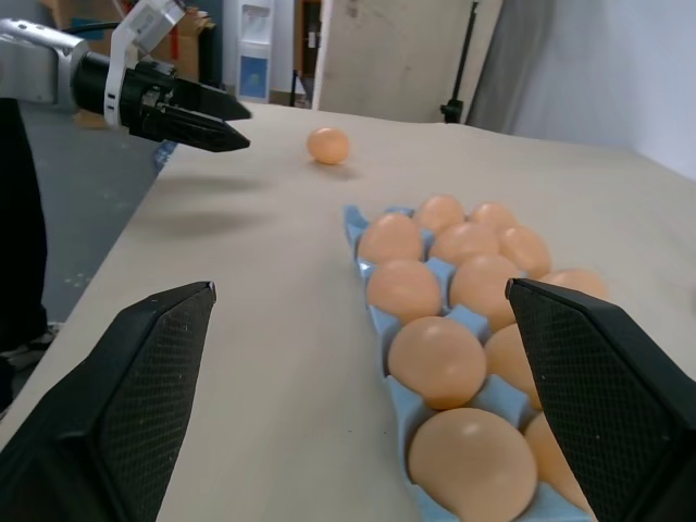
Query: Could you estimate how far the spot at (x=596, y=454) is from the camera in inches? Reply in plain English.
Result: Approximately 2.7 inches.
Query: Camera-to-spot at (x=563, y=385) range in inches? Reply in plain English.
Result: Estimated at 3.1 inches.
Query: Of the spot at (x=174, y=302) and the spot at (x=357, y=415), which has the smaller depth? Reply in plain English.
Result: The spot at (x=174, y=302) is the nearer one.
